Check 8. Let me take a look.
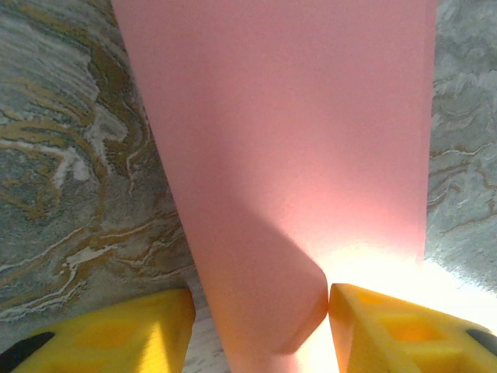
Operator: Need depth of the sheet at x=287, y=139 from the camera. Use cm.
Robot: 8.1 centimeters
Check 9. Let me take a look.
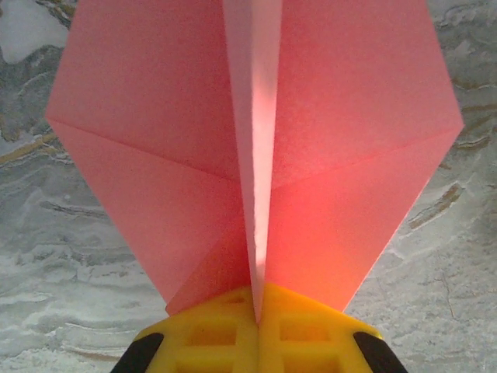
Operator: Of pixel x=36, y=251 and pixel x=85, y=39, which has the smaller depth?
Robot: pixel x=85, y=39
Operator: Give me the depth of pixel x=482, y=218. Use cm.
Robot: 11.7 centimeters
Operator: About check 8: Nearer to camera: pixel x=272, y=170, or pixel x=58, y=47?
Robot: pixel x=58, y=47
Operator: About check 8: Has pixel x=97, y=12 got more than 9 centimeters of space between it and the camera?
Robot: no
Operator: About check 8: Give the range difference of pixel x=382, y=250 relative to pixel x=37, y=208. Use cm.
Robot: 4.4 centimeters
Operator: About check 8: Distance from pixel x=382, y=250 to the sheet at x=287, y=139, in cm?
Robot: 6.2 centimeters
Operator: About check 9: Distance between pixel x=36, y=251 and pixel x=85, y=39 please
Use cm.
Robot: 7.5 centimeters
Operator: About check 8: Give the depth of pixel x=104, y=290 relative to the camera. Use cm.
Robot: 8.1 centimeters
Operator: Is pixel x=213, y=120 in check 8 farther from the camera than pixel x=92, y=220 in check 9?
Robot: no
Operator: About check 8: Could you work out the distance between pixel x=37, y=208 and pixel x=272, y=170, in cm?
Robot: 5.6 centimeters
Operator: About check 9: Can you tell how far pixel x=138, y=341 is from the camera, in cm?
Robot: 6.1 centimeters
